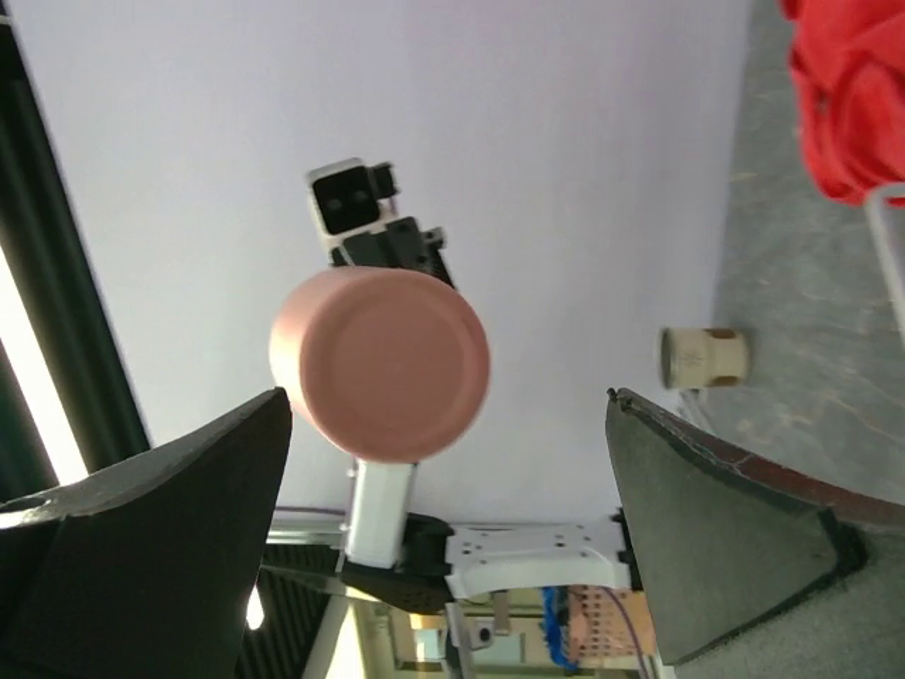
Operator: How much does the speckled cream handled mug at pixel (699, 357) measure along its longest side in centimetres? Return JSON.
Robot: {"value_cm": 10.0}
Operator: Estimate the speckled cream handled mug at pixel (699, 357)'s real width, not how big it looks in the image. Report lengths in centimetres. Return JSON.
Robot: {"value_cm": 6.7}
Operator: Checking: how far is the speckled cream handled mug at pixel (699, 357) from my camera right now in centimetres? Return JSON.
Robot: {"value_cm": 62.0}
